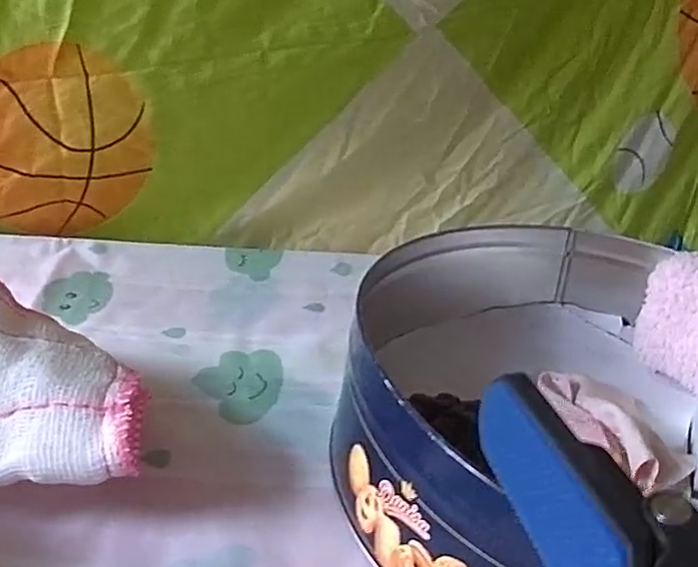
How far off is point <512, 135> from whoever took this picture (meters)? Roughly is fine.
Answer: 0.45 meters.
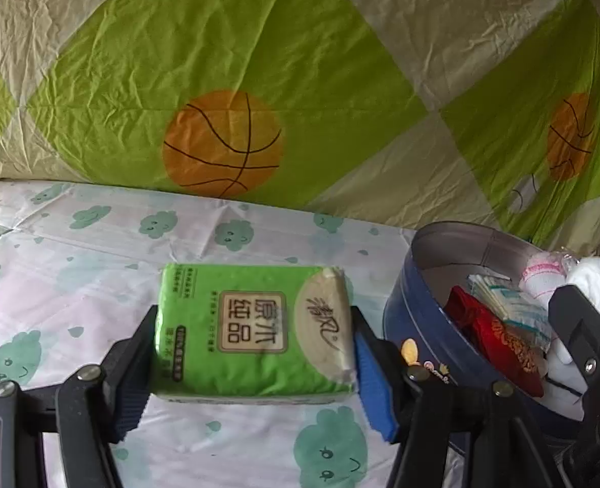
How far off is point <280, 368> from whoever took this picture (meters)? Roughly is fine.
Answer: 0.09 meters.
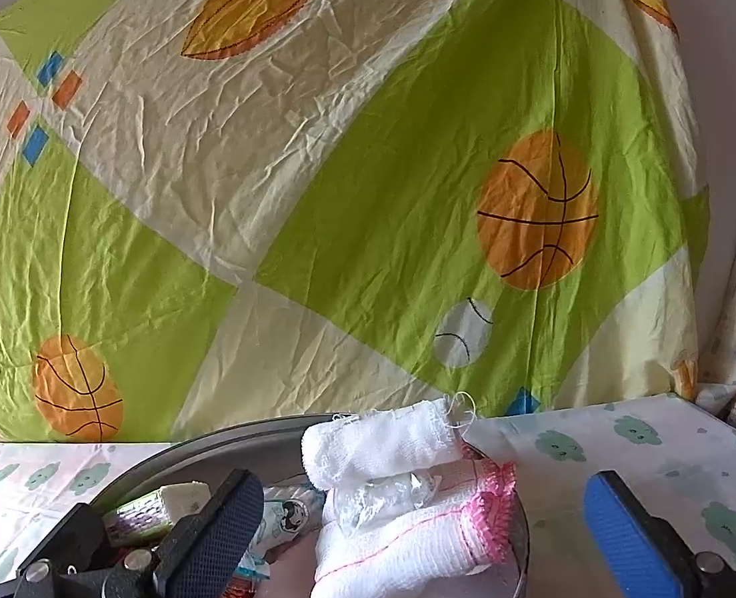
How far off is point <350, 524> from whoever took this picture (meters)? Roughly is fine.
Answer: 0.18 meters.
